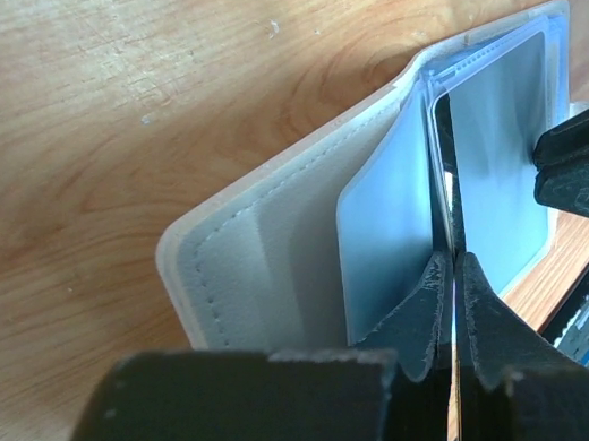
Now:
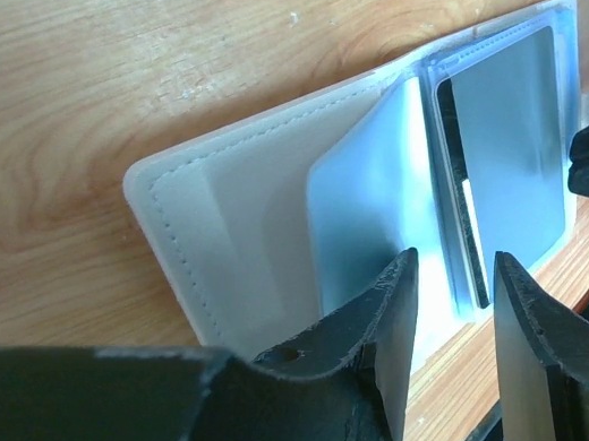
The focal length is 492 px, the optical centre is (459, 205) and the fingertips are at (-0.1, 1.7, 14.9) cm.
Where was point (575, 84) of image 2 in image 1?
[565, 92]
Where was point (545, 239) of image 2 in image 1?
[527, 251]
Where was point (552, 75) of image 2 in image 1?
[542, 83]
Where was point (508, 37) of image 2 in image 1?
[502, 46]
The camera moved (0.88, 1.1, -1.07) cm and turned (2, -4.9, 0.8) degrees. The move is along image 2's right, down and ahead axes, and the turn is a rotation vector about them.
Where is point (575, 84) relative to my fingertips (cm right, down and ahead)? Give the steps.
Match in image 1: (565, 92)
Lens distortion: small
Corrected for the turn = (565, 92) rotated by (-2, 4.9, -0.8) degrees = (607, 106)
Parallax in x = 607 - 575 = 32 px
Pixels from centre = 607 - 459 = 148 px
Depth = (focal length × move right - pixels from centre × move ahead) / parallax = (492 × 0.88 - 148 × (-1.07)) / 32 = (432.96 - (-158.36)) / 32 = 591.32 / 32 = 18.5 cm
Right of the camera = (x - centre x) × depth / focal length = (575 - 459) × 18.5 / 492 = 4.4 cm
Down from the camera = (y - centre y) × depth / focal length = (84 - 205) × 18.5 / 492 = -4.5 cm
From the fingertips = (right, down, depth) - fingertips = (4.4, -4.5, 18.5) - (-0.1, 1.7, 14.9) = (4.5, -6.2, 3.6) cm
Between the fingers? no
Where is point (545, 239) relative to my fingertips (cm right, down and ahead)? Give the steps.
Match in image 1: (527, 251)
Lens distortion: small
Corrected for the turn = (527, 251) rotated by (-2, 4.9, -0.8) degrees = (572, 268)
Parallax in y = 268 - 239 = 29 px
Pixels from centre = 268 - 205 = 63 px
Depth = (focal length × move down - pixels from centre × move ahead) / parallax = (492 × 1.1 - 63 × (-1.07)) / 29 = (541.2 - (-67.41)) / 29 = 608.61 / 29 = 21.0 cm
Right of the camera = (x - centre x) × depth / focal length = (545 - 459) × 21.0 / 492 = 3.7 cm
Down from the camera = (y - centre y) × depth / focal length = (239 - 205) × 21.0 / 492 = 1.5 cm
From the fingertips = (right, down, depth) - fingertips = (3.7, 1.5, 21.0) - (-0.1, 1.7, 14.9) = (3.8, -0.2, 6.1) cm
Between the fingers? no
